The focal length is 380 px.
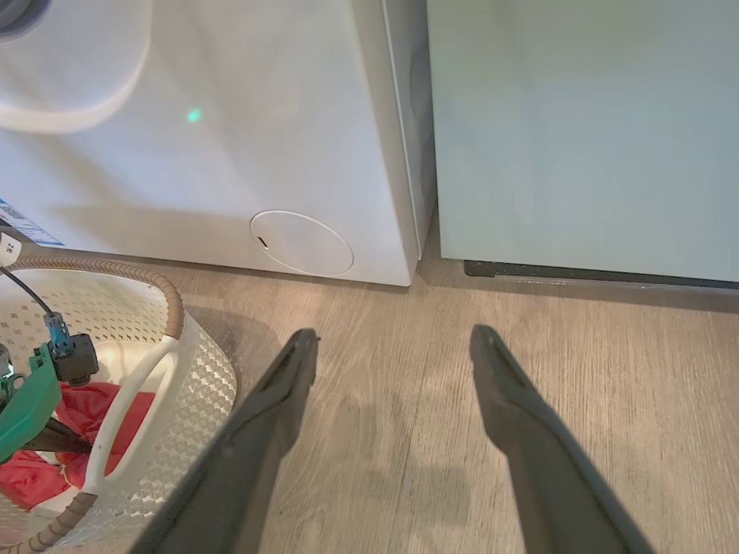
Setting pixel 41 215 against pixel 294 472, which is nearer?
pixel 294 472

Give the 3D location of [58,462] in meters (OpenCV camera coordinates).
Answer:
(-0.325, 0.194, 0.390)

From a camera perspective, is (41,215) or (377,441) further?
(41,215)

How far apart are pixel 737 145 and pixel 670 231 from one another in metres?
0.083

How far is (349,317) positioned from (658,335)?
34.0 centimetres

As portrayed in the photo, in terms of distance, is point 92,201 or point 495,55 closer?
point 495,55

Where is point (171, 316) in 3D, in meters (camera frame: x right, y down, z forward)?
(-0.163, 0.033, 0.313)

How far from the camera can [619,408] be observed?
0.346 m

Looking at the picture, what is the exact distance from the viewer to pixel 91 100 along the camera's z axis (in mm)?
314

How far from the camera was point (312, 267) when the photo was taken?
1.454 feet

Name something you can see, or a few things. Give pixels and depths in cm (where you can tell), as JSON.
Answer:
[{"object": "white tag", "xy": [5, 248]}, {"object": "pale teal cabinet", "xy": [653, 131], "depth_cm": 21.1}, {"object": "blue label sticker", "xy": [14, 215], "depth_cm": 53.4}, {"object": "washing machine", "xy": [205, 154], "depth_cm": 31.8}, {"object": "basket", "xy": [205, 385], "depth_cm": 35.8}]

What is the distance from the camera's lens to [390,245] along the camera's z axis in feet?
1.211

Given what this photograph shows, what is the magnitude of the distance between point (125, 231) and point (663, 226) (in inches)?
22.78

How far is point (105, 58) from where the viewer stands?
0.907 feet

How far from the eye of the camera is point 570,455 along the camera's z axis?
64 millimetres

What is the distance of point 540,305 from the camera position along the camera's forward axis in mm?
420

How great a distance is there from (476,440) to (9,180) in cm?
60.4

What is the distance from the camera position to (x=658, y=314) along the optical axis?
38.9 cm
